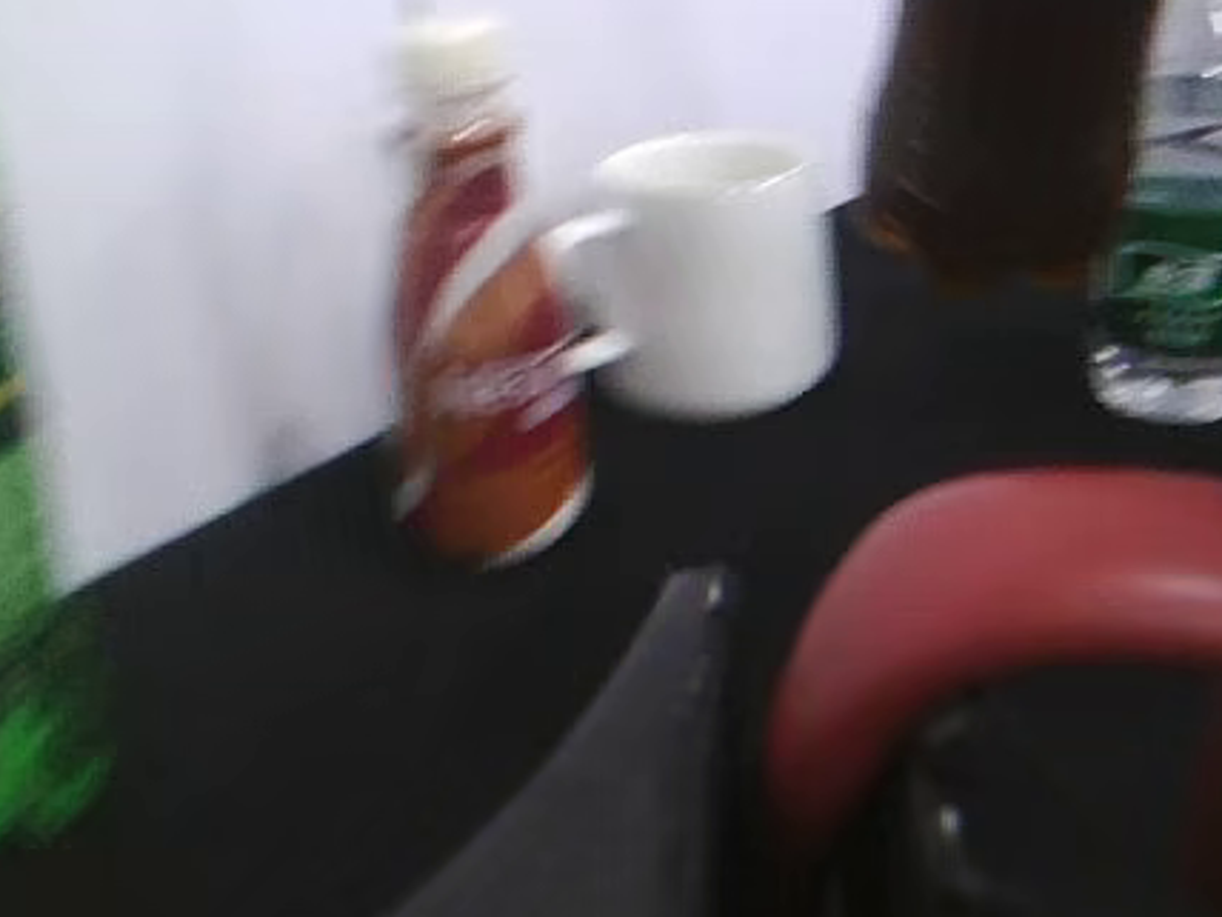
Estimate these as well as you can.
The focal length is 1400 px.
> What would you say the width of the white mug at (703, 267) is? Tell me briefly.
Something like 9.5 cm.
> Camera distance of the white mug at (703, 267)? Tell me briefly.
Close to 50.3 cm.
> Estimate depth: the handle at (601, 347). Tell me briefly.
About 51.7 cm.
